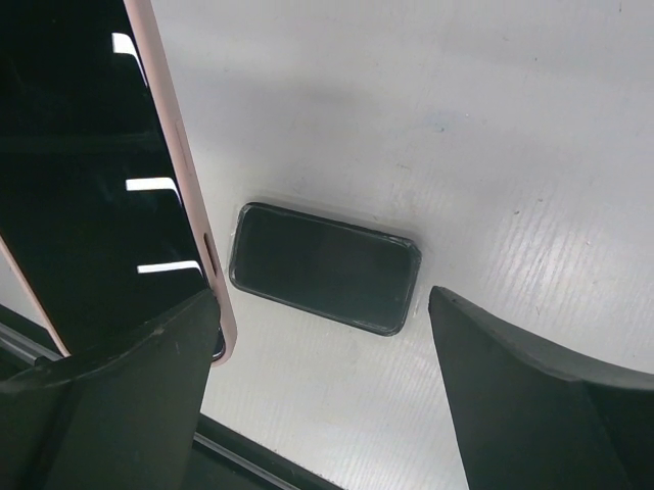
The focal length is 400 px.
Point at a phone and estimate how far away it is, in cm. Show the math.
Location: (351, 275)
Edge pixels: (233, 246), (412, 291)
Size in pixels = sqrt((412 - 233)**2 + (291 - 246)**2) = 185 px
Actual size ~ 15.1 cm
Distance from the camera = focal length * actual size / size in pixels = 400 * 15.1 / 185 = 32.6 cm
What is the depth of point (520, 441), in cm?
8.0
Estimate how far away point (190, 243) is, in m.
0.14
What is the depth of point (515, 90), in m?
0.27
